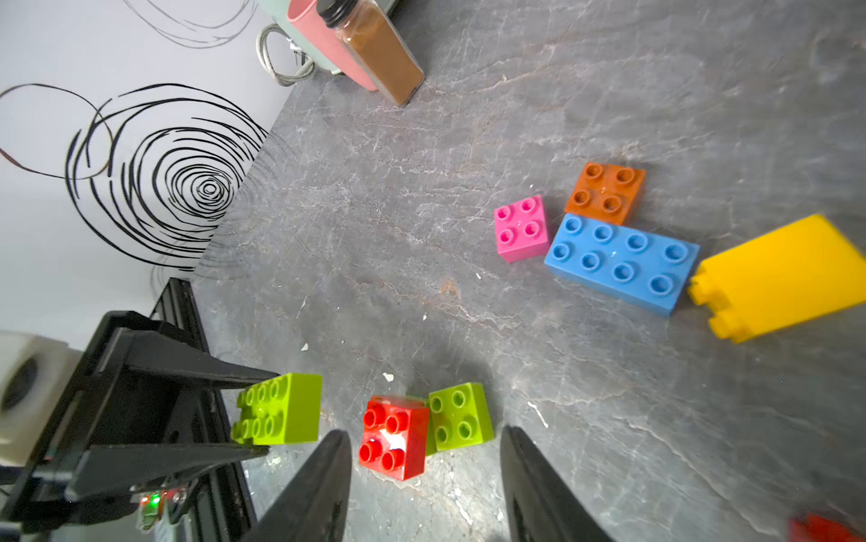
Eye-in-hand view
To face the longer blue brick at (636, 264) head-on, the hand should translate 10.6 cm to the right and 2.2 cm up.
In this camera frame, the fingers aim at the pink brick at (521, 222) once they move up.
You point straight at the orange brick at (605, 194) after moving 10.1 cm to the right and 4.7 cm up.
The lateral shift required before the jaws line up with the pink brick at (521, 222) is 6.1 cm to the right.
